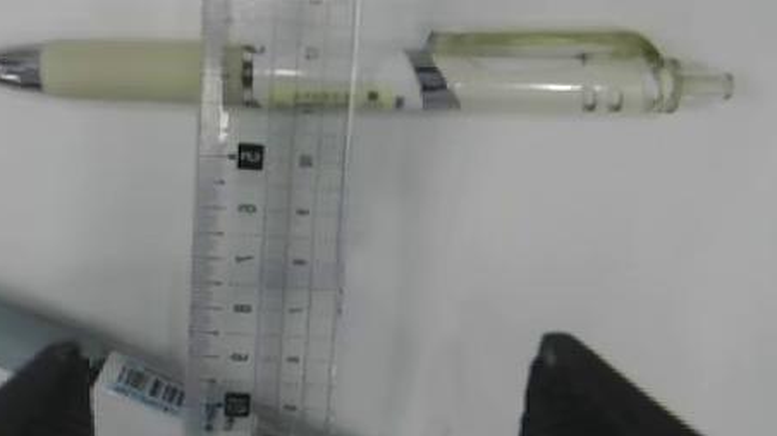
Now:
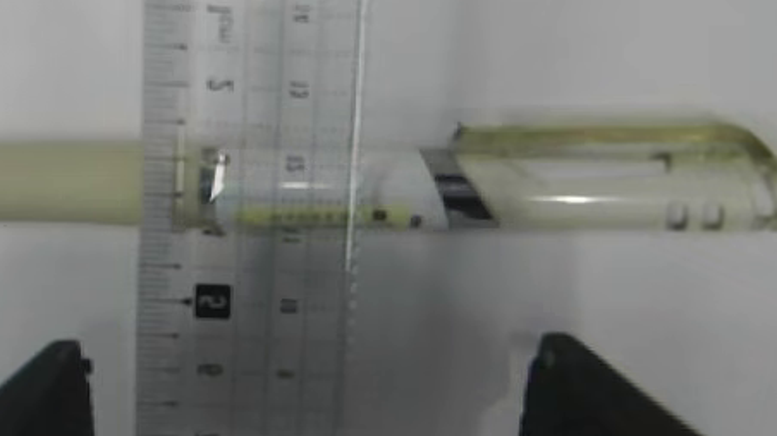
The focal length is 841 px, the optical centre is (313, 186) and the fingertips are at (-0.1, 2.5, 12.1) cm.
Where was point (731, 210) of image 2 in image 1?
[628, 95]
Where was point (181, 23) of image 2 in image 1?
out of view
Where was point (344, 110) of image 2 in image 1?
[348, 14]
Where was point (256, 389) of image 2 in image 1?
[281, 223]
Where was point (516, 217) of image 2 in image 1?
[473, 99]
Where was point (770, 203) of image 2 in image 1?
[657, 90]
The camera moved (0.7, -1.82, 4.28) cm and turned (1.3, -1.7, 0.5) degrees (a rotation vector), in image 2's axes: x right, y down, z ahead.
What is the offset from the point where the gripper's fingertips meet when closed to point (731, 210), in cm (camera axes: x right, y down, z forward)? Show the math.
In image 1: (628, 95)
Lens distortion: small
Corrected for the turn = (628, 95) rotated by (-1.3, 1.7, -0.5) degrees = (655, 110)
Disparity in y = 110 - 210 = -100 px
Pixels from centre = 110 - 186 = -76 px
Depth = (focal length * move down - pixels from centre * move ahead) / disparity = (841 * (-1.82) - (-76) * 4.28) / (-100) = (-1530.62 - (-325.28)) / (-100) = -1205.34 / (-100) = 12.1 cm
Right of the camera = (x - centre x) * depth / focal length = (731 - 313) * 12.1 / 841 = 6.0 cm
Down from the camera = (y - centre y) * depth / focal length = (210 - 186) * 12.1 / 841 = 0.3 cm
Offset = (right, down, depth) - fingertips = (6.0, 0.3, 12.1) - (-0.1, 2.5, 12.1) = (6.1, -2.2, 0.0) cm
Is that point where the fingertips would close? no
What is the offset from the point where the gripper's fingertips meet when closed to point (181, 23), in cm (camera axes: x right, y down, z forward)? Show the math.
In image 1: out of view, so can't triangulate
Depth: about 11.3 cm
Right of the camera = (x - centre x) * depth / focal length = (181 - 313) * 11.3 / 841 = -1.8 cm
Down from the camera = (y - centre y) * depth / focal length = (23 - 186) * 11.3 / 841 = -2.2 cm
Offset = (right, down, depth) - fingertips = (-1.8, -2.2, 11.3) - (-0.1, 2.5, 12.1) = (-1.7, -4.7, -0.8) cm
Is that point where the fingertips would close? no
